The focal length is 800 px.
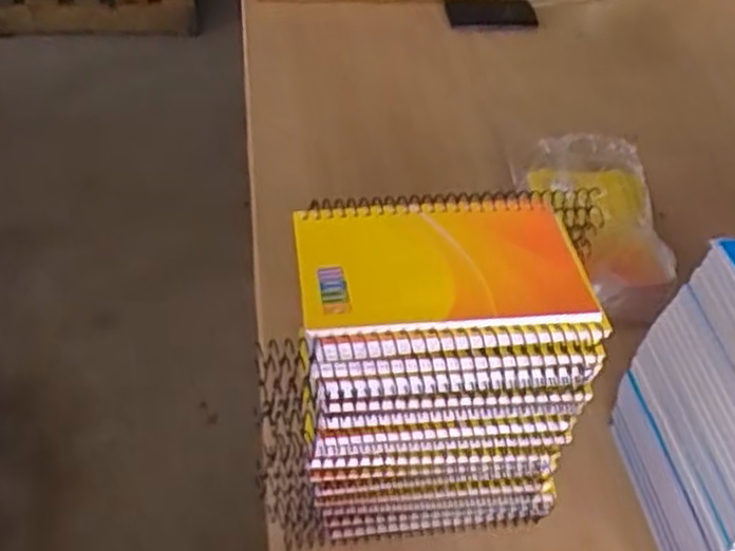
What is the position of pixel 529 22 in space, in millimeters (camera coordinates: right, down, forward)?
(202, -315, 1009)

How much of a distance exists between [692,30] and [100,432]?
1402mm

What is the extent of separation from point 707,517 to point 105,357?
164.6 cm

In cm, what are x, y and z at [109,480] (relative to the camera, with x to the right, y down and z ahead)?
(-54.7, 43.5, 167.2)

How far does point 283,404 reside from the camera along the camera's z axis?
1.247ft

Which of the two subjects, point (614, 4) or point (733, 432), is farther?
point (614, 4)

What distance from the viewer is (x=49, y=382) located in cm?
181.8

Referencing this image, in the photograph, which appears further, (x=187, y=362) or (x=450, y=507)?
(x=187, y=362)

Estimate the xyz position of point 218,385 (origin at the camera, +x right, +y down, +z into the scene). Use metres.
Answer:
(-0.351, 0.259, 1.862)

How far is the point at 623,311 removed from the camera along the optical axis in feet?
1.986

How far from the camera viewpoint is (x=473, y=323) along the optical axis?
35.8cm

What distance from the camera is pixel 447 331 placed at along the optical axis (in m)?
0.357

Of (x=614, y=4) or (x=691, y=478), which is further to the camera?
(x=614, y=4)

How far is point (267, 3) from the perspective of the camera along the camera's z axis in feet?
3.372

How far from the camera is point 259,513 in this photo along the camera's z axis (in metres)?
1.614

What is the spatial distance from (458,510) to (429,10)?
75.0 cm

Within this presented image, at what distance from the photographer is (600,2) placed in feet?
3.475

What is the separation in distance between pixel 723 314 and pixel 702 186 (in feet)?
1.342

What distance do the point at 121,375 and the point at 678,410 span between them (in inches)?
61.62

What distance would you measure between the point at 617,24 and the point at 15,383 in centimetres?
148.5

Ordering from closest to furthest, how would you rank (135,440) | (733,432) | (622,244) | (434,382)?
1. (434,382)
2. (733,432)
3. (622,244)
4. (135,440)

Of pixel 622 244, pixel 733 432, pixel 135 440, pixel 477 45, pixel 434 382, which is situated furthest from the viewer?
pixel 135 440

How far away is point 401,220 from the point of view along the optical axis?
0.407m
